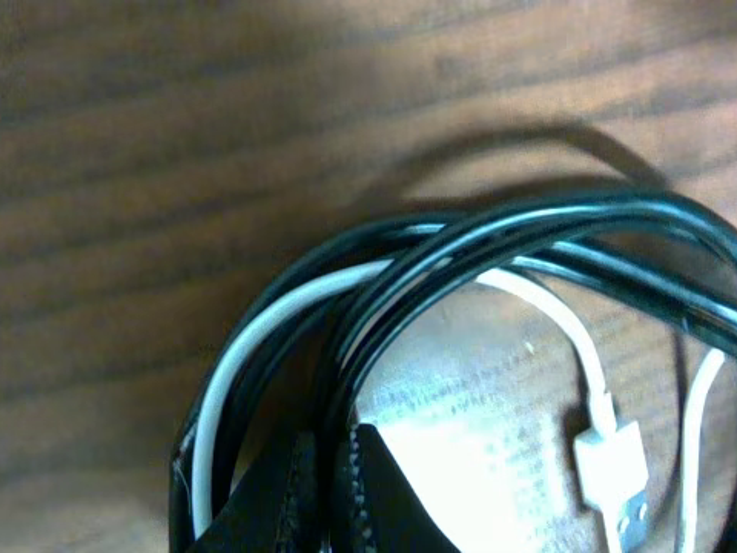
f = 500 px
the point at [209, 231] distance to camera = 8.6 cm
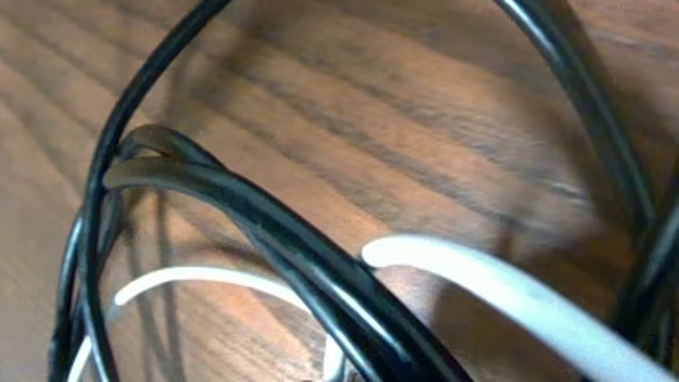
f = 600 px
the point at [487, 251] distance to camera = 10.2 cm
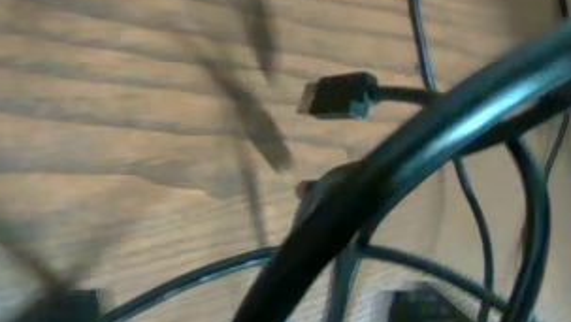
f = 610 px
the point at [326, 170] distance to camera = 27.0 cm
